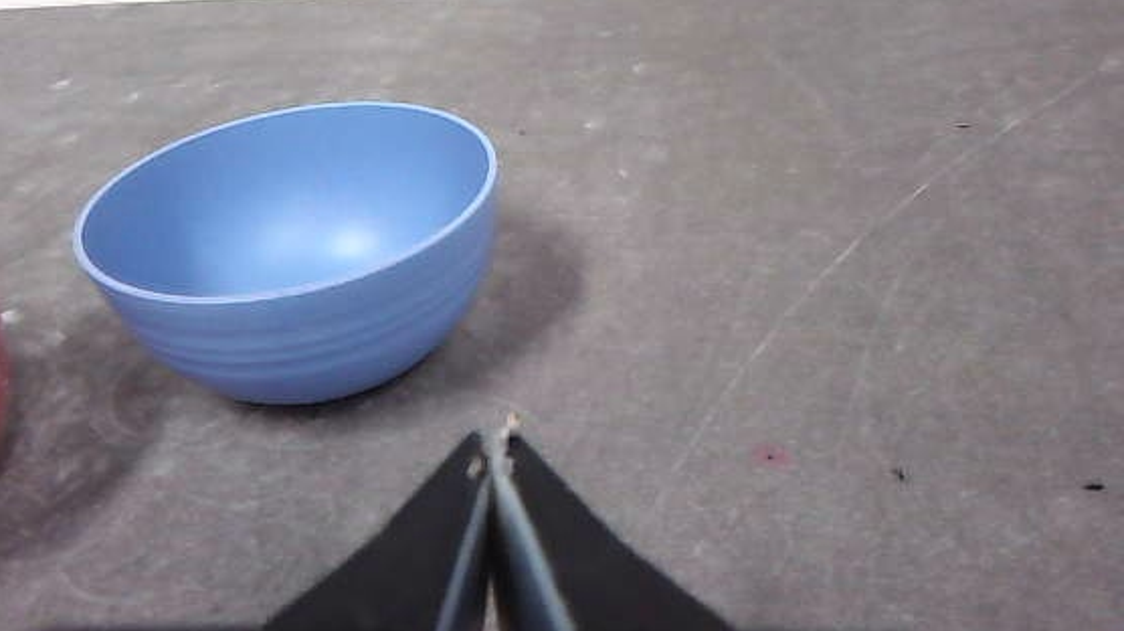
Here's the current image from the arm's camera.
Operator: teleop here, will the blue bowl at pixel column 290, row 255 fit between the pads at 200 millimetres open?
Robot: yes
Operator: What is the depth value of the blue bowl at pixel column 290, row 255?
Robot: The camera is 15.2 inches from the blue bowl at pixel column 290, row 255.
